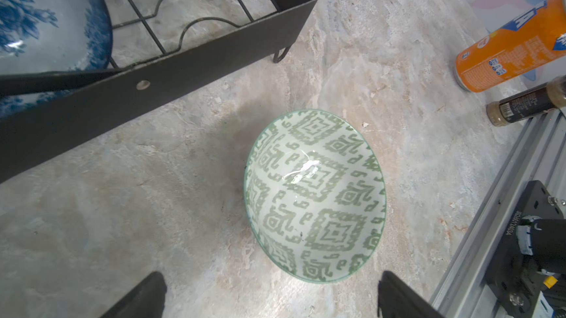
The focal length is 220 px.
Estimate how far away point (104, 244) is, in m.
0.160
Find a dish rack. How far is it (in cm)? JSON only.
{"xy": [116, 92], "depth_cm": 12.8}
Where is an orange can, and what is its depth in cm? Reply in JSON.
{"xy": [522, 44], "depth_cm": 26.9}
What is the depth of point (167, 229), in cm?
17.5
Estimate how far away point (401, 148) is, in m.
0.276
